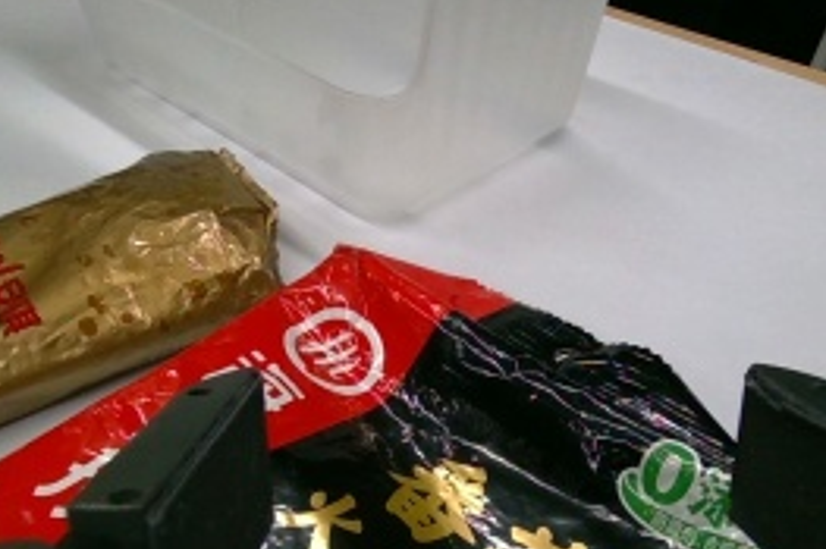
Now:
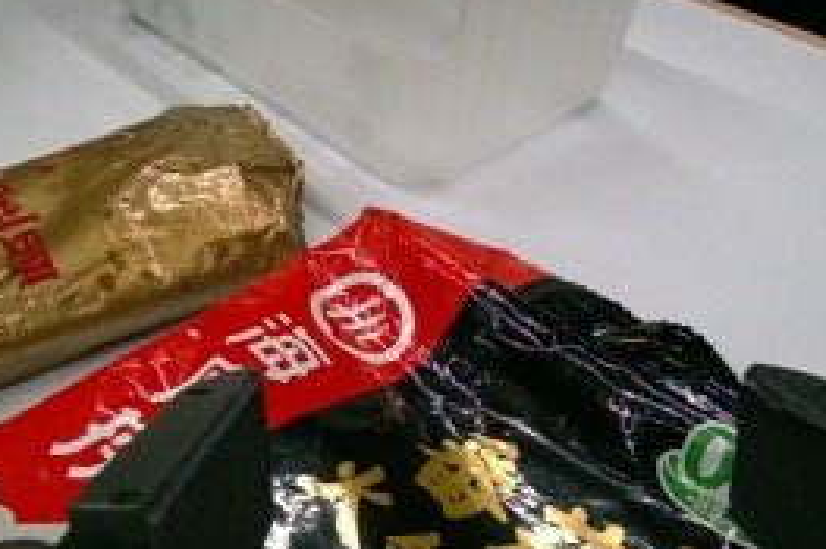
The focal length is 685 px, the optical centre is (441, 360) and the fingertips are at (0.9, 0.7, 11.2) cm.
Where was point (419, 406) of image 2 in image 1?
[389, 435]
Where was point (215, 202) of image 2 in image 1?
[192, 245]
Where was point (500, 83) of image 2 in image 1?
[468, 117]
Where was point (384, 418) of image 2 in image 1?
[356, 448]
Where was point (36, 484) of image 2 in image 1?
[20, 525]
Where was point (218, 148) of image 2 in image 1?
[195, 193]
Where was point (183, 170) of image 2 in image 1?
[161, 216]
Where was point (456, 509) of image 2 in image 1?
[426, 534]
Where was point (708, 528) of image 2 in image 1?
[667, 543]
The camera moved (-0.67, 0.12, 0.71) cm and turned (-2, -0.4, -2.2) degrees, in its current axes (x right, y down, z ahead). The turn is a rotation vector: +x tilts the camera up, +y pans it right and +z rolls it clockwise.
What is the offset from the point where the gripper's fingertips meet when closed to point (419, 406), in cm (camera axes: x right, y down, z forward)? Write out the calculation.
Same point in image 1: (389, 435)
Lens distortion: small
With the camera's turn undone = (389, 435) rotated by (2, 0.4, 2.2) degrees = (392, 409)
Disparity in x = 392 - 419 = -27 px
Pixels from centre = 392 - 441 = -49 px
Depth = (focal length × move right - pixels from centre × move ahead) / disparity = (685 × (-0.67) - (-49) × 0.71) / (-27) = (-458.95 - (-34.79)) / (-27) = -424.16 / (-27) = 15.7 cm
Right of the camera = (x - centre x) × depth / focal length = (419 - 441) × 15.7 / 685 = -0.5 cm
Down from the camera = (y - centre y) × depth / focal length = (406 - 360) × 15.7 / 685 = 1.1 cm
From the fingertips = (right, down, depth) - fingertips = (-0.5, 1.1, 15.7) - (0.9, 0.7, 11.2) = (-1.4, 0.4, 4.5) cm
Would closing now pinch that exact spot? no
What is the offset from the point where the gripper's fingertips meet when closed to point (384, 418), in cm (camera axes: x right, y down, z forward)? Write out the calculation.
Same point in image 1: (356, 448)
Lens distortion: small
With the camera's turn undone = (356, 448) rotated by (2, 0.4, 2.2) degrees = (358, 421)
Disparity in x = 358 - 384 = -26 px
Pixels from centre = 358 - 441 = -83 px
Depth = (focal length × move right - pixels from centre × move ahead) / disparity = (685 × (-0.67) - (-83) × 0.71) / (-26) = (-458.95 - (-58.93)) / (-26) = -400.02 / (-26) = 15.4 cm
Right of the camera = (x - centre x) × depth / focal length = (384 - 441) × 15.4 / 685 = -1.3 cm
Down from the camera = (y - centre y) × depth / focal length = (418 - 360) × 15.4 / 685 = 1.3 cm
From the fingertips = (right, down, depth) - fingertips = (-1.3, 1.3, 15.4) - (0.9, 0.7, 11.2) = (-2.2, 0.6, 4.2) cm
Would closing now pinch that exact spot? no
